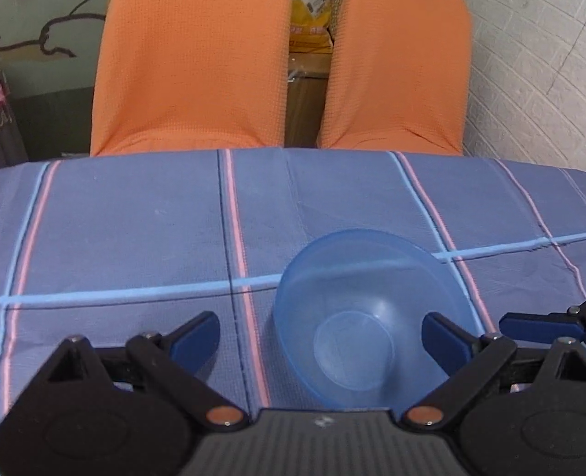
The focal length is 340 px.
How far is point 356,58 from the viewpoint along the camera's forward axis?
61.5 centimetres

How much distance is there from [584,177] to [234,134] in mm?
627

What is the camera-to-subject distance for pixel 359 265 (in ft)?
0.512

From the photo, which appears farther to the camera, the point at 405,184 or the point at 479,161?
the point at 479,161

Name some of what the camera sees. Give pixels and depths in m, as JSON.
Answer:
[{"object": "translucent blue bowl", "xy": [362, 295], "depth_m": 0.156}, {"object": "blue plaid tablecloth", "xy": [133, 227], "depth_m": 0.201}]

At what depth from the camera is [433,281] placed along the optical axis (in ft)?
0.503

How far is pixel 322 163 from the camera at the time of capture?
0.268 metres

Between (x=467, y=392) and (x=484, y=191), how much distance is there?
11.03 inches

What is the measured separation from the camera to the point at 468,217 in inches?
10.32

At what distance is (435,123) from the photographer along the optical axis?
29.47 inches

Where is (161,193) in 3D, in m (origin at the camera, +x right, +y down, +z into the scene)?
(-0.091, -0.030, 0.222)

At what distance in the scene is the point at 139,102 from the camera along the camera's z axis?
559 mm

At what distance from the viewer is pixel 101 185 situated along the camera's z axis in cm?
21.7

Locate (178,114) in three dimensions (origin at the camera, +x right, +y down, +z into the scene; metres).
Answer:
(-0.222, -0.232, 0.596)

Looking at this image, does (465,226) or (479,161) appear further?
(479,161)

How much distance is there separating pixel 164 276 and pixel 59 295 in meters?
0.068

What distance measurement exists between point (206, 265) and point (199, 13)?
0.510 meters

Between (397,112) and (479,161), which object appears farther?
(397,112)
